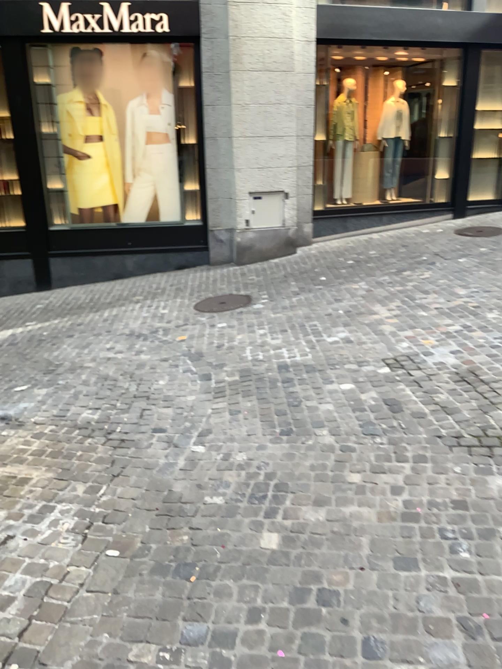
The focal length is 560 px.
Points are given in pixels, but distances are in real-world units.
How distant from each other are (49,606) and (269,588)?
830 mm

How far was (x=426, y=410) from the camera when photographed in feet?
11.5

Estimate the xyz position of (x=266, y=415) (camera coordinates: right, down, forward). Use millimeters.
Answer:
(111, 584, 3707)

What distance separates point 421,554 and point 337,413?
1.42m

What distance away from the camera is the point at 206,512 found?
2668 mm

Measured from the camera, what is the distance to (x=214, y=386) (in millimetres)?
4293

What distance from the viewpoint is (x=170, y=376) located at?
458 centimetres

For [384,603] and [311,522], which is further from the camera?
[311,522]

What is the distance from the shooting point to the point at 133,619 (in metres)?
2.04

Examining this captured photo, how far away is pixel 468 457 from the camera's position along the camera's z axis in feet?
9.60

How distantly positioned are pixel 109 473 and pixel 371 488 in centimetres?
139

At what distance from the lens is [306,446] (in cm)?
322

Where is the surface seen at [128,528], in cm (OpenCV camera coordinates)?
(-56, 92, 258)

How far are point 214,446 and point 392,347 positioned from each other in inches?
76.6

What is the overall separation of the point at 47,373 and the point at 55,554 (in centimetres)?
257

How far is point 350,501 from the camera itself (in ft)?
8.67

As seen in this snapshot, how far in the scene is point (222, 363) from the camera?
4770mm

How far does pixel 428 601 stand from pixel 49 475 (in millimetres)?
2006

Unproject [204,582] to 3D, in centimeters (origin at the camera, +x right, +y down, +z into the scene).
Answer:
(-18, 100, 219)
